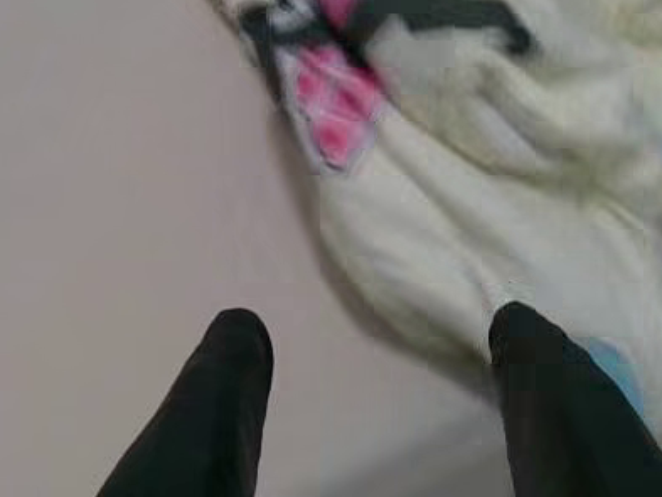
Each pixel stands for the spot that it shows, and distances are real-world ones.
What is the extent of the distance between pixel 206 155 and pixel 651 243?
32.4 cm

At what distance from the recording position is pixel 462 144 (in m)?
0.41

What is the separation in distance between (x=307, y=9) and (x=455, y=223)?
0.17 metres

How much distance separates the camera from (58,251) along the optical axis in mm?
487

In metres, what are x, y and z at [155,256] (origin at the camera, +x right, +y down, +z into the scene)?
(-0.123, 0.006, 0.482)

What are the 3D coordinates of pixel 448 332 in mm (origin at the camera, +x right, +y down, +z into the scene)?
(67, 48, 391)

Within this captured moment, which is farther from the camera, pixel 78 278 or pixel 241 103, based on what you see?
pixel 241 103

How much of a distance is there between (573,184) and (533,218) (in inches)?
1.73

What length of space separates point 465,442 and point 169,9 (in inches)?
19.46

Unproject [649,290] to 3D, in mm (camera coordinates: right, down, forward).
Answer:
(177, 24, 384)

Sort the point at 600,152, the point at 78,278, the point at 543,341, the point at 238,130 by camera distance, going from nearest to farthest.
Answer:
1. the point at 543,341
2. the point at 600,152
3. the point at 78,278
4. the point at 238,130

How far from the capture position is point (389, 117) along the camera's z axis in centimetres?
41.7

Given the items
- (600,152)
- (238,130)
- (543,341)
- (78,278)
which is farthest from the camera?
(238,130)

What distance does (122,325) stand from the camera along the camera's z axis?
17.68 inches

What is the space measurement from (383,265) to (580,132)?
13.4 cm

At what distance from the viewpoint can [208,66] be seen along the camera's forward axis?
61.0 centimetres

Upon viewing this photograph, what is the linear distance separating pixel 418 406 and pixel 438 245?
0.334ft

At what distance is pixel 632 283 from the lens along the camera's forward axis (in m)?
0.38

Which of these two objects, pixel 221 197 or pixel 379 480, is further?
pixel 221 197

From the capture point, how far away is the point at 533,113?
1.284 ft

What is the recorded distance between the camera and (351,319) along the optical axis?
45.1 cm

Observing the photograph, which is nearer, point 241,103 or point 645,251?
point 645,251

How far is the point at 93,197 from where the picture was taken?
516mm
